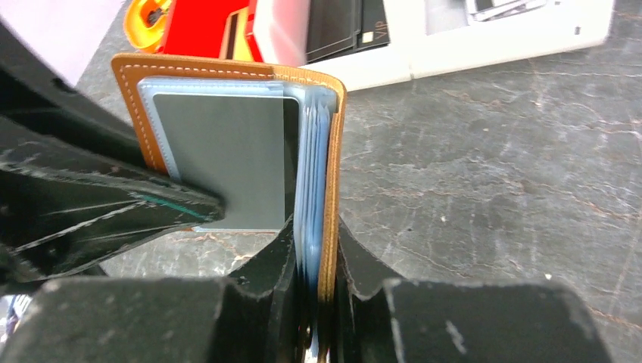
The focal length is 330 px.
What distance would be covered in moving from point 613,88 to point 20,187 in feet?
1.08

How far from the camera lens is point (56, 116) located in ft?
0.42

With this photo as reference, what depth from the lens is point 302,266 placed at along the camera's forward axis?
3.64 inches

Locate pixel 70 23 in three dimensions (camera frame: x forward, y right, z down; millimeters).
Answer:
(581, -445, -285)

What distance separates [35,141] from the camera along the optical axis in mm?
114

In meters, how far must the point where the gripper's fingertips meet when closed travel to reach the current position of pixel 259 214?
0.04

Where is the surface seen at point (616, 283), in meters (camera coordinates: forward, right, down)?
(0.190, 0.174, 0.060)

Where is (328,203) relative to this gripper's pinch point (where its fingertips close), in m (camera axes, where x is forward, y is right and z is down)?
(-0.051, 0.004, -0.011)

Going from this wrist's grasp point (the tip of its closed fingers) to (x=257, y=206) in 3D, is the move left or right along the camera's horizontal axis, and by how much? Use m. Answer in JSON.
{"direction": "left", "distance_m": 0.030}

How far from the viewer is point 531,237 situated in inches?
8.46

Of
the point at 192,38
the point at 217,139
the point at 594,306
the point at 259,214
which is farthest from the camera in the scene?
the point at 192,38

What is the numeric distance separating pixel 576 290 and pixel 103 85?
2.081ft

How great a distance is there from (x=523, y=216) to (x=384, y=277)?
0.19 meters

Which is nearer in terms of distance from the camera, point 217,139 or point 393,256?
point 217,139

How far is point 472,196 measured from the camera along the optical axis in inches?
9.36

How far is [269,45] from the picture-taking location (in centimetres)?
27.8

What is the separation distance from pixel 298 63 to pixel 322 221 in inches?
10.18

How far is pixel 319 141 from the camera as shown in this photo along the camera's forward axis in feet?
0.34

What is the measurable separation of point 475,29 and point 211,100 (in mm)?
196

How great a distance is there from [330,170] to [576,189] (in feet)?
0.65

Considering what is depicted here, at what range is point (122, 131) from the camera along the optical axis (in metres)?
0.14

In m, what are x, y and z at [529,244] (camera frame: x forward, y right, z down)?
(0.214, 0.139, 0.041)

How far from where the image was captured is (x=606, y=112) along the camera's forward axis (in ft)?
0.71

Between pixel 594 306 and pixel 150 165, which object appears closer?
pixel 150 165

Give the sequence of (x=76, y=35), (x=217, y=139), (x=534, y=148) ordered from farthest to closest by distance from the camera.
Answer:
(x=76, y=35) → (x=534, y=148) → (x=217, y=139)

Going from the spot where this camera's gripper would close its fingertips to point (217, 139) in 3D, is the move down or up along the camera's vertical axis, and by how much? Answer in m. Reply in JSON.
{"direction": "up", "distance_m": 0.034}

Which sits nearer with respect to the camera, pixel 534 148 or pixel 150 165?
pixel 150 165
